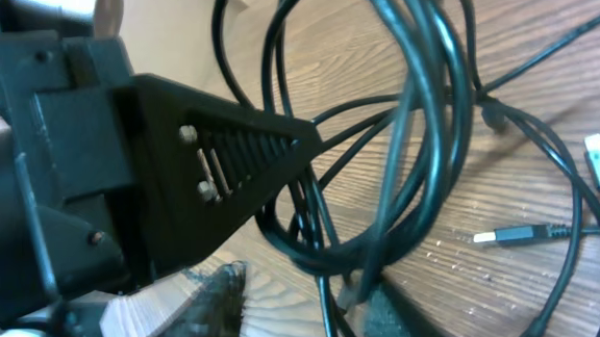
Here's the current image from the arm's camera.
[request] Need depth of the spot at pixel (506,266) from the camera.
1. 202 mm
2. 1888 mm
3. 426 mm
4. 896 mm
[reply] 1
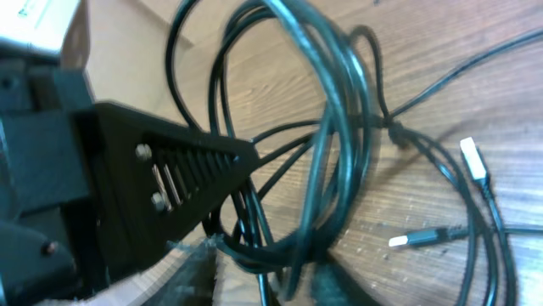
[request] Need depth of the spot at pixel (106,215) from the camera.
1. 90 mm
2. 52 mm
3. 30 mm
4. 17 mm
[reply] 1
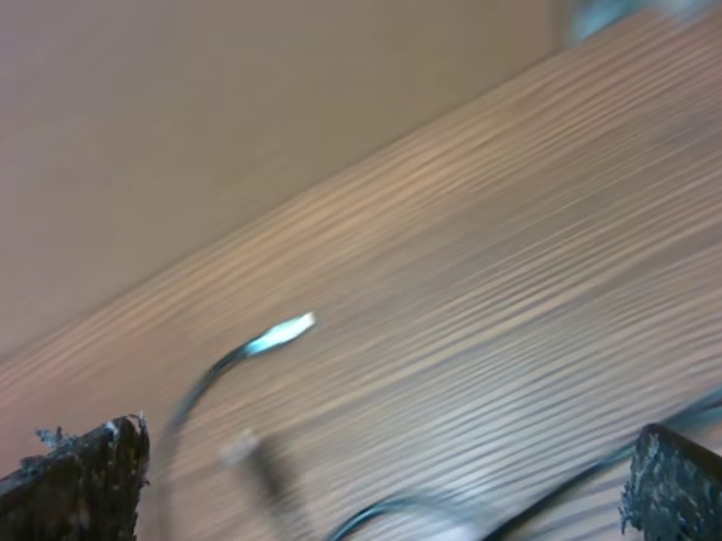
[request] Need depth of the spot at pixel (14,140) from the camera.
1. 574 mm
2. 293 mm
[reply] 2
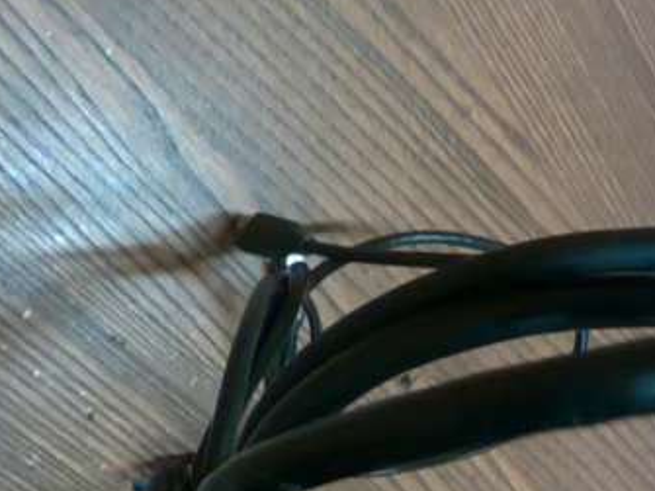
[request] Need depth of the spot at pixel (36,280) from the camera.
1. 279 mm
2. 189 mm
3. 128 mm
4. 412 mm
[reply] 2
